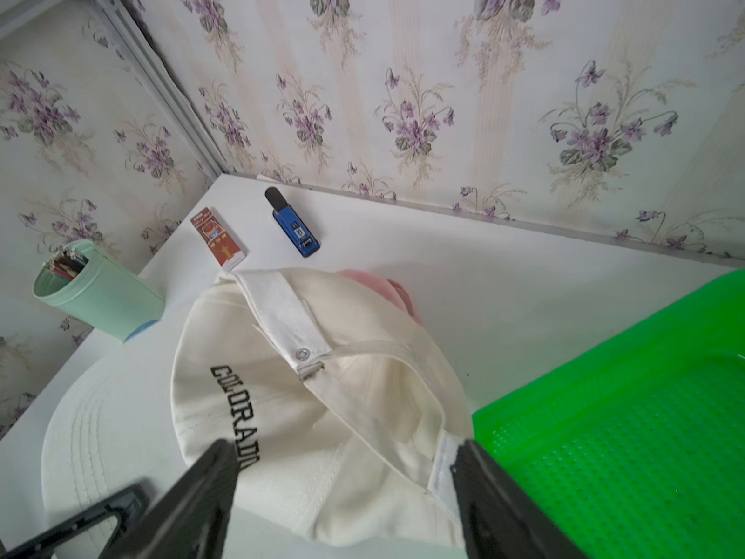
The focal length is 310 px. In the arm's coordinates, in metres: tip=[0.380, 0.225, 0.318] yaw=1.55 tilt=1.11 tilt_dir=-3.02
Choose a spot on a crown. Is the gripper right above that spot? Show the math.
Crown: pixel (300, 411)
Going straight down, the gripper lands at: (418, 502)
Gap right in the picture ~ -0.057 m
Gap up in the picture ~ 0.041 m
Picture right, in the arm's axes = (cos(yaw), sin(yaw)) = (cos(1.55), sin(1.55)) = (0.021, 1.000)
Picture up, in the arm's axes = (-sin(yaw), cos(yaw)) = (-1.000, 0.021)
Move = gap right * picture right + gap up * picture up = -0.057 * (0.021, 1.000) + 0.041 * (-1.000, 0.021) = (-0.042, -0.056) m
Goal = tip + move = (0.380, 0.225) + (-0.042, -0.056) = (0.338, 0.169) m
Distance to move = sqrt((-0.042)**2 + (-0.056)**2) = 0.070 m
Lined up (within 0.02 m)? 0.070 >= 0.02, so no
